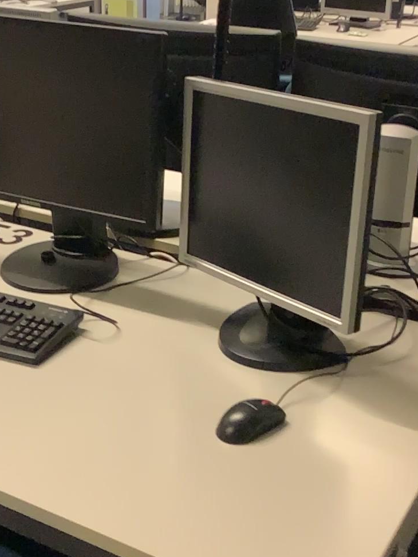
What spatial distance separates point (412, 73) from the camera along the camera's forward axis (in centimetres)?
187

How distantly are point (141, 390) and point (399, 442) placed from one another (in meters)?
0.40

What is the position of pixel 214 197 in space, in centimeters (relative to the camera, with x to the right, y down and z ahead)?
(1, -14, 161)

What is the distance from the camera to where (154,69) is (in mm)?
1635

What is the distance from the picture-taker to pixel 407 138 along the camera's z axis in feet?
4.45

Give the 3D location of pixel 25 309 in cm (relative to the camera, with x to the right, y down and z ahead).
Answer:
(-34, 6, 169)

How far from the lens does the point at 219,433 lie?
1339 mm

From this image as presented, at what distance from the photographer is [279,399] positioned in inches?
57.6

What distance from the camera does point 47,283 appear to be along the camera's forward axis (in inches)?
72.0

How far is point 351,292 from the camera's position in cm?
142

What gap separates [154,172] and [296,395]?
495 millimetres

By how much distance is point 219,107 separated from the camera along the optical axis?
1532mm

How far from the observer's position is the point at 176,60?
5.63 feet

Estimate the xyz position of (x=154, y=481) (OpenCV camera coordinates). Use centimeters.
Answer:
(-7, 28, 125)
